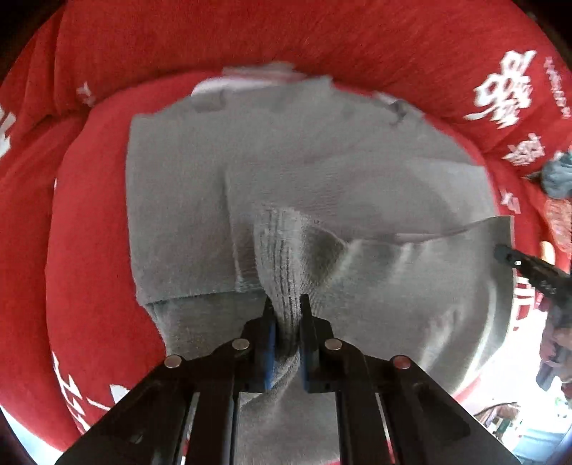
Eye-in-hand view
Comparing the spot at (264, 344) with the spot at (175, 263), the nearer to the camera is the spot at (264, 344).
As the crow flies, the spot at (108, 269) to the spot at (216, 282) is eighty-nine millimetres.
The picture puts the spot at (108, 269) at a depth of one hundred twenty-one millimetres.
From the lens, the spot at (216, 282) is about one hundred twenty-two millimetres away.
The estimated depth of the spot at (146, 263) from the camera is one hundred seventeen millimetres.
